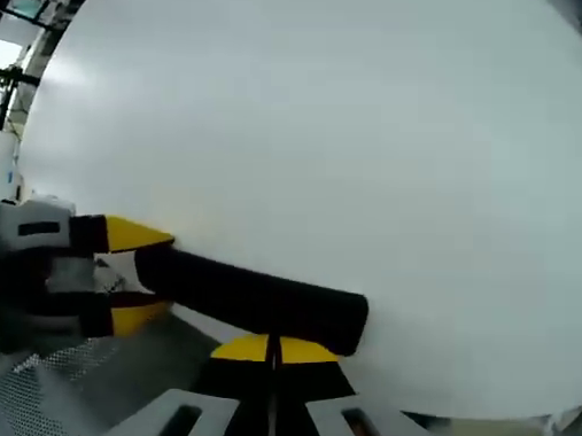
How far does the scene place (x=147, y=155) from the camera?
162 millimetres

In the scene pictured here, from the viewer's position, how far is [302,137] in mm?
131

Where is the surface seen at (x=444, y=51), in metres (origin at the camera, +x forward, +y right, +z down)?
(0.106, 0.103, -0.107)

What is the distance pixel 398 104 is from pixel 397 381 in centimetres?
16.1

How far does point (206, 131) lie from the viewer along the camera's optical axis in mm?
148

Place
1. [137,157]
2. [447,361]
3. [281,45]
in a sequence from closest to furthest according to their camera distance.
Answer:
1. [447,361]
2. [281,45]
3. [137,157]

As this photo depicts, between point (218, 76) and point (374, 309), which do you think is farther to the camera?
point (218, 76)

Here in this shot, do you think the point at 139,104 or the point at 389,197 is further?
the point at 139,104

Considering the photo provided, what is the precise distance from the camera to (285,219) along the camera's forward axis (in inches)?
5.25

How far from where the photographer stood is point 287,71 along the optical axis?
13.3 cm

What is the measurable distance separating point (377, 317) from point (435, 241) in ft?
0.168

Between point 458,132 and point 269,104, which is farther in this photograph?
point 269,104

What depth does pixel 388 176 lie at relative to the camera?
119 millimetres

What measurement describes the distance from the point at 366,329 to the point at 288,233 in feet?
0.231

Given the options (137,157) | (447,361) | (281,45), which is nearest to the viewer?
(447,361)

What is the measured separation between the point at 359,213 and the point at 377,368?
9.2 cm

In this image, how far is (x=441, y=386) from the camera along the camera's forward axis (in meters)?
0.104

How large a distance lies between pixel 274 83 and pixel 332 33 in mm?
54

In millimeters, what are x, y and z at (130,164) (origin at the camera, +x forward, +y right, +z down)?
(167, -134, -45)

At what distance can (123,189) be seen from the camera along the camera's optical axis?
0.168 m

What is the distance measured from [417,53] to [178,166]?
0.178 meters

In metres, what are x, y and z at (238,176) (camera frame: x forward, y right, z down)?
(0.141, -0.031, -0.025)

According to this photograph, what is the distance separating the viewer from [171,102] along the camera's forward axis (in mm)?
157
